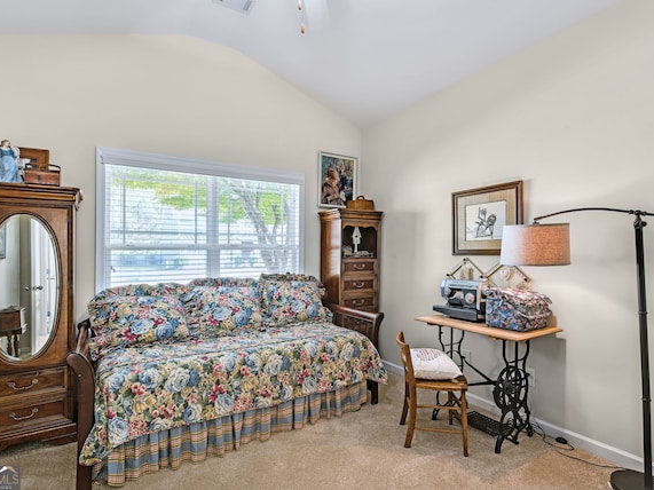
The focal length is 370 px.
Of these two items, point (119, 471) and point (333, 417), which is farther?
point (333, 417)

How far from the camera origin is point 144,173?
3100mm

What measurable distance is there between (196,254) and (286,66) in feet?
6.51

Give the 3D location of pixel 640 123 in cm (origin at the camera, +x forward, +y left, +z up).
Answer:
(221, -181, 70)

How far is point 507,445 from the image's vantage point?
2451 mm

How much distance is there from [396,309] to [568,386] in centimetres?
163

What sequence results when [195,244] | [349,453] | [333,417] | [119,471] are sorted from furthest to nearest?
[195,244], [333,417], [349,453], [119,471]

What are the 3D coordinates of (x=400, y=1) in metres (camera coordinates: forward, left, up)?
(2.50, -0.49, 1.63)

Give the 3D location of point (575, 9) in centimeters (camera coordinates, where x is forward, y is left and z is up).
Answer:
(237, -155, 147)

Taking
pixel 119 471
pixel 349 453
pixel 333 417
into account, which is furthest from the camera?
pixel 333 417

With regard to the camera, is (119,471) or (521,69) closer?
(119,471)

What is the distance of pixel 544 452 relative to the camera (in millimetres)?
2375

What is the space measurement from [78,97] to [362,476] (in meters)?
3.29

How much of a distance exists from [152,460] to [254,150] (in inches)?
105

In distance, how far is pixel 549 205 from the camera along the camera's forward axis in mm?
2630

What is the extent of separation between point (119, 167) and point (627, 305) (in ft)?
12.1

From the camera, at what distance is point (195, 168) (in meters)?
3.30

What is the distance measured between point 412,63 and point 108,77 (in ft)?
8.14

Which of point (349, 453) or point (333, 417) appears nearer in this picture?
point (349, 453)

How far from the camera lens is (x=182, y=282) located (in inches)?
129

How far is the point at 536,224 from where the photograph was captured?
224 cm

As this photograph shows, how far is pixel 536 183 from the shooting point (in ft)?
8.88

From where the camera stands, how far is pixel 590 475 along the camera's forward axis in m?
2.15
